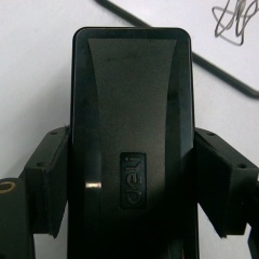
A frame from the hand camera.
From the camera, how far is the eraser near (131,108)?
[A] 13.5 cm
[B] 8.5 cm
B
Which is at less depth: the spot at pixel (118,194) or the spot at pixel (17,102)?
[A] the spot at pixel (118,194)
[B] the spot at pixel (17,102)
A
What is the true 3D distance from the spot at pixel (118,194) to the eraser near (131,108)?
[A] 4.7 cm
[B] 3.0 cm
B
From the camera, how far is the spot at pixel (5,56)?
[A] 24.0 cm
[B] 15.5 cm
B
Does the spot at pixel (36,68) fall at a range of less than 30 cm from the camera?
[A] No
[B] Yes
B
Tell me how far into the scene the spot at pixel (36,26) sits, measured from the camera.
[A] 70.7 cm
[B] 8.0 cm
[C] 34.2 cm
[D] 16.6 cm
D
